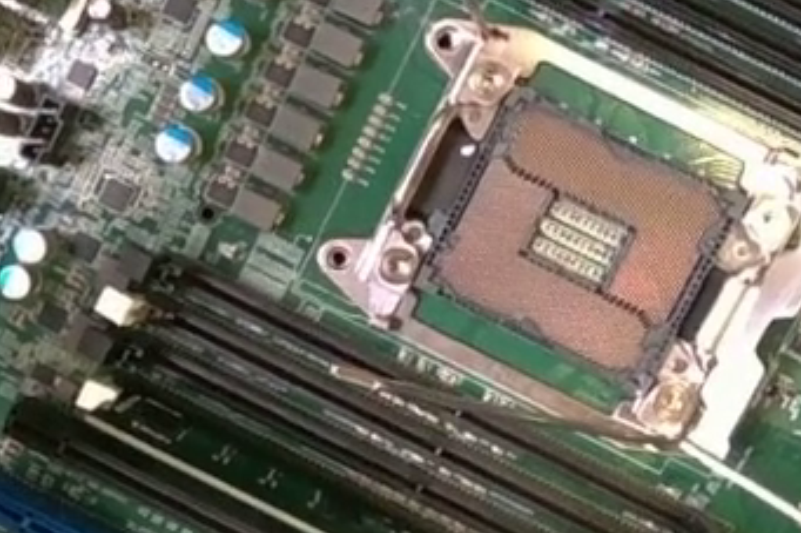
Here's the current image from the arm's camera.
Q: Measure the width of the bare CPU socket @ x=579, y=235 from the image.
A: Around 5.7 cm.
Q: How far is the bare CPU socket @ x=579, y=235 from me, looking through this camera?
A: Around 21.3 cm.
